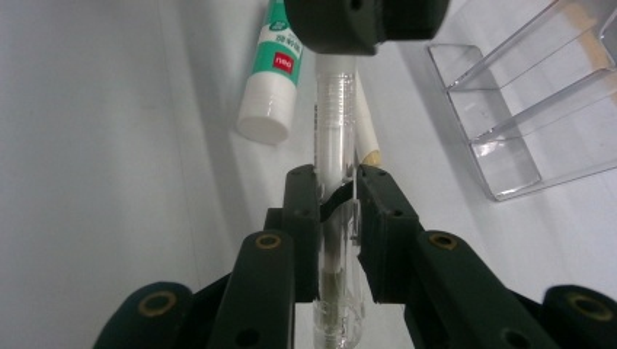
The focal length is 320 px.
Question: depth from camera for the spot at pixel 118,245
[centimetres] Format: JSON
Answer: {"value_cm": 12.9}

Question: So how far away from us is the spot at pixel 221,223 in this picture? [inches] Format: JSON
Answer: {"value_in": 5.7}

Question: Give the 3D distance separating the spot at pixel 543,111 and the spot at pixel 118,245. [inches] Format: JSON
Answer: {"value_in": 8.5}

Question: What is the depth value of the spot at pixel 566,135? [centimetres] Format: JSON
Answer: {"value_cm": 15.9}

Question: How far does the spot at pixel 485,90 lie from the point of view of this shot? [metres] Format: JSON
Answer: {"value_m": 0.237}

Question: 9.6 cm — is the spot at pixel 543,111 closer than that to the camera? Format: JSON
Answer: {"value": false}

